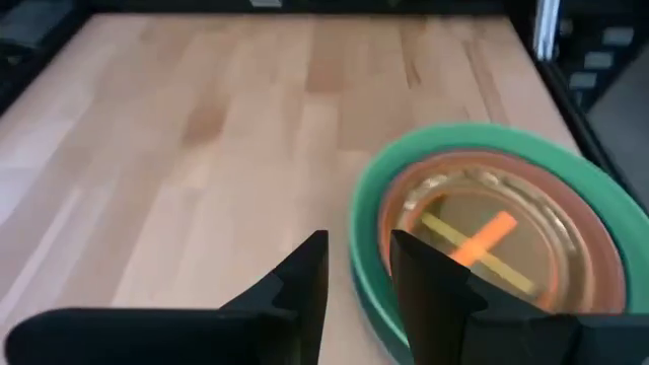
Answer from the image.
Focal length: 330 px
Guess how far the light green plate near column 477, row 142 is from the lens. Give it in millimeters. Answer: 331 mm.
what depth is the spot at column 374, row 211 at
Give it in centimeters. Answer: 28.8 cm.
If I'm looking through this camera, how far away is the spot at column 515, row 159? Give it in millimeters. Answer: 314 mm.
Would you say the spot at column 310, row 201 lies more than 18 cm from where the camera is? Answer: Yes.
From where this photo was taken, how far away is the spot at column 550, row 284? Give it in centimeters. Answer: 25.7 cm.
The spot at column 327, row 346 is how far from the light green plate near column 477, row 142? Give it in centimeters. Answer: 24.0 cm.
